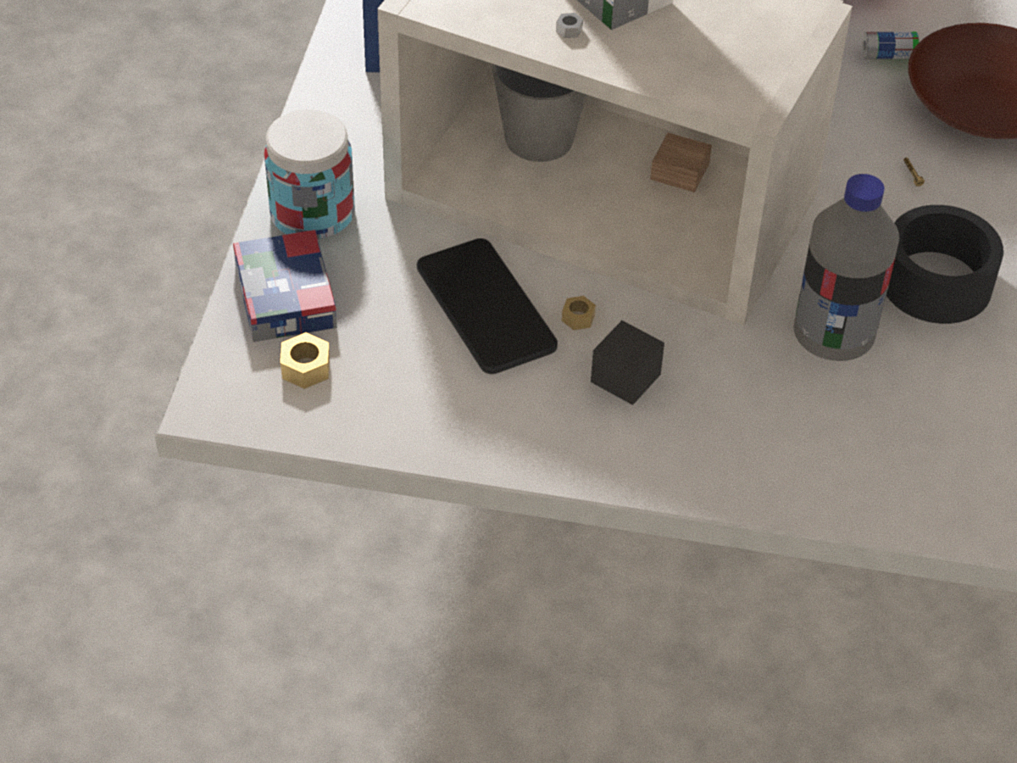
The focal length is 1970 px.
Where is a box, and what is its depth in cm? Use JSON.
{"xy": [285, 286], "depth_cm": 165.6}
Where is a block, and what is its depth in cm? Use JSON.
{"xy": [680, 162], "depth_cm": 174.6}
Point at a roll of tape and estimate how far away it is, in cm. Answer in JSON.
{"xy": [954, 242], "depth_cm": 172.3}
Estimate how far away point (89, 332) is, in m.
2.733
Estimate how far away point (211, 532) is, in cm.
251.0
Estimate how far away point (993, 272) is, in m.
1.656
